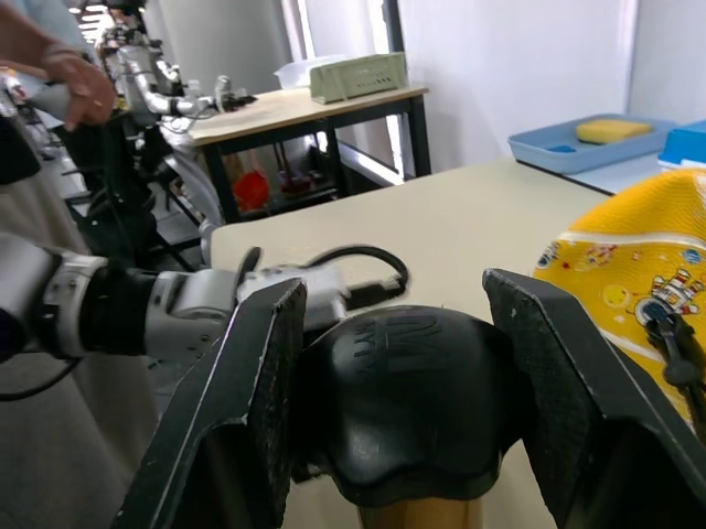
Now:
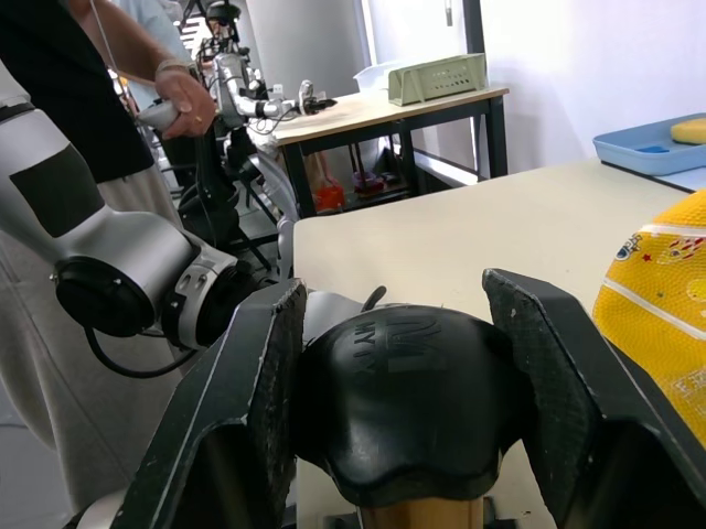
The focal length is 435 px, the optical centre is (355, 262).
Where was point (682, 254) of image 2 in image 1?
[598, 261]
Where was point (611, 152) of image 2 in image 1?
[525, 151]
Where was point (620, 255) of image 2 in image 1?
[541, 263]
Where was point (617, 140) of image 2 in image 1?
[529, 140]
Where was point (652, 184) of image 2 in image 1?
[563, 182]
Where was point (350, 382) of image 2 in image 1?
on the gripper
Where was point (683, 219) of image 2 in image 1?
[597, 227]
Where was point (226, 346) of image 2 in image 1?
on the gripper
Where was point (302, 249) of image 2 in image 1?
[221, 258]
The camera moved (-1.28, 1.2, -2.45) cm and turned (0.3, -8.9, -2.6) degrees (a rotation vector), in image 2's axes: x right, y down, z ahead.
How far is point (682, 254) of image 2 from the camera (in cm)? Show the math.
In image 1: (598, 261)
Lens distortion: small
Corrected for the turn = (598, 261) rotated by (-0.3, 8.9, 2.6) degrees = (696, 277)
Disparity in y = 277 - 254 = 23 px
Pixels from centre = 277 - 262 = 15 px
Depth = (focal length · move down - pixels from centre · move ahead) / disparity = (435 · 1.2 - 15 · (-2.45)) / 23 = (522 - (-36.75)) / 23 = 558.75 / 23 = 24.3 cm
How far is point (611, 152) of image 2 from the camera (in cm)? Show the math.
In image 1: (525, 151)
Lens distortion: small
Corrected for the turn = (525, 151) rotated by (-0.3, 8.9, 2.6) degrees = (614, 155)
Disparity in x = 614 - 611 = 3 px, too small to triangulate
Depth ≈ 70.4 cm
